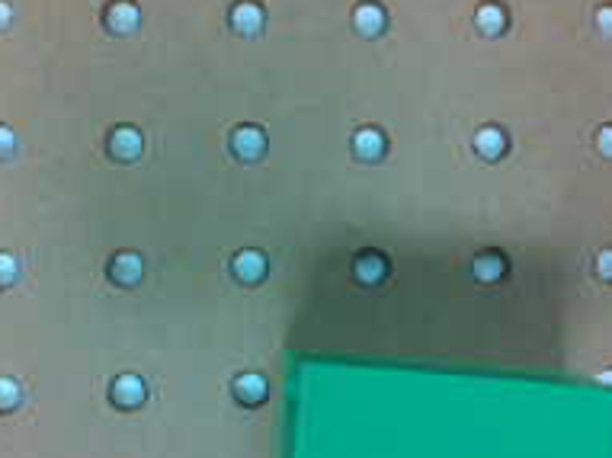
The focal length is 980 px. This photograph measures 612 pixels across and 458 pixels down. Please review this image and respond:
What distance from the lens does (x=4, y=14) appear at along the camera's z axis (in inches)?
6.87

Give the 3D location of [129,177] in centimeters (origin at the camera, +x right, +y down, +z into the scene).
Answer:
(-3.2, -0.9, 17.6)

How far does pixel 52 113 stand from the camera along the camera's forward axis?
17.5cm

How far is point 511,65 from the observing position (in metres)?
0.19

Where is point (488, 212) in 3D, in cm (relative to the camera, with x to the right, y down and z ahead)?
(3.4, -0.3, 18.4)

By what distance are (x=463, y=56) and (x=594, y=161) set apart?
0.03m

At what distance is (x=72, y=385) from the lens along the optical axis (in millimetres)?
173

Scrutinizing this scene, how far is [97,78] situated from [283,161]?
37 mm

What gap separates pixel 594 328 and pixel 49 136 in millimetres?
106

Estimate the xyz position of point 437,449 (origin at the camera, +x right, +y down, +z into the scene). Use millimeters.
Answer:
(20, 33, 149)

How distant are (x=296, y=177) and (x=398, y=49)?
3.0cm

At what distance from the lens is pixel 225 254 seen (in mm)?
177

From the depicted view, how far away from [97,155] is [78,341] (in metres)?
0.03

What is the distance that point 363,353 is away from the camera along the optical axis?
0.584 ft

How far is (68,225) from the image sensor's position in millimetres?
174

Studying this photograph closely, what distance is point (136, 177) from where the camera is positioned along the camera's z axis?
0.18 metres

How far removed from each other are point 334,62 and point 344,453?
73 millimetres

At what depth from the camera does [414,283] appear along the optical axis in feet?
0.60
